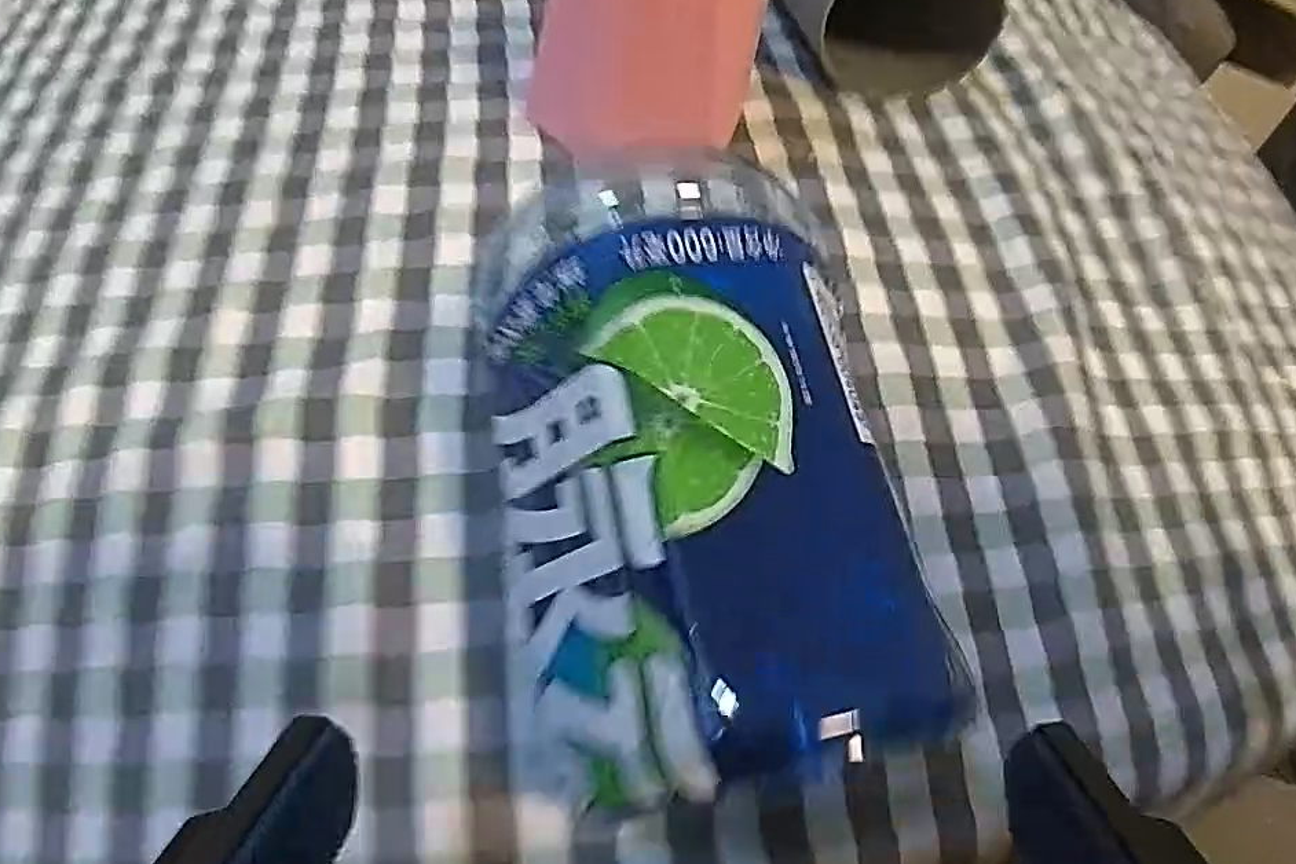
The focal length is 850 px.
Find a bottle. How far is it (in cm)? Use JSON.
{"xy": [714, 592], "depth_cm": 10.9}
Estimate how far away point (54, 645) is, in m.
0.14
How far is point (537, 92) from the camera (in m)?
0.23
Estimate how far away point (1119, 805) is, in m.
0.09
